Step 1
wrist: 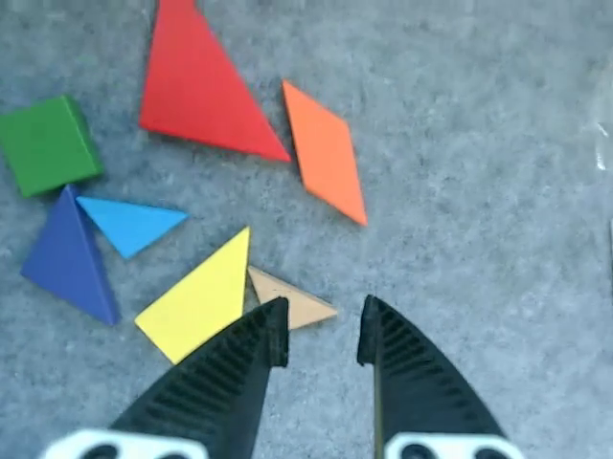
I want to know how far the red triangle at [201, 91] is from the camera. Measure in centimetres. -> 19 centimeters
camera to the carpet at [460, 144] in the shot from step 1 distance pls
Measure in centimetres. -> 21 centimeters
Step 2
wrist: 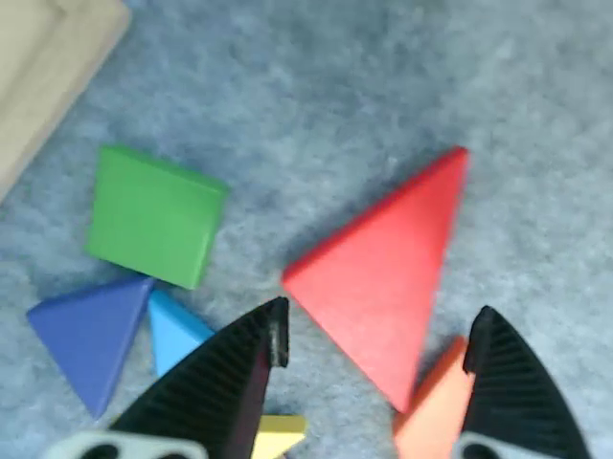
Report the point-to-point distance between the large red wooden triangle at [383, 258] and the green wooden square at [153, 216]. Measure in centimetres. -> 7 centimeters
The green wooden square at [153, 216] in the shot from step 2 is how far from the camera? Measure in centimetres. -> 13 centimeters
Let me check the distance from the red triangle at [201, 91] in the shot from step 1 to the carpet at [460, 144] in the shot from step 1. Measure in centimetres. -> 12 centimeters
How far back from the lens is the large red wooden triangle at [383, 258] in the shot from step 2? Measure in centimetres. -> 13 centimeters
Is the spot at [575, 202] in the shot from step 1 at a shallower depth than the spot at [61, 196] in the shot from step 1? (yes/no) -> no
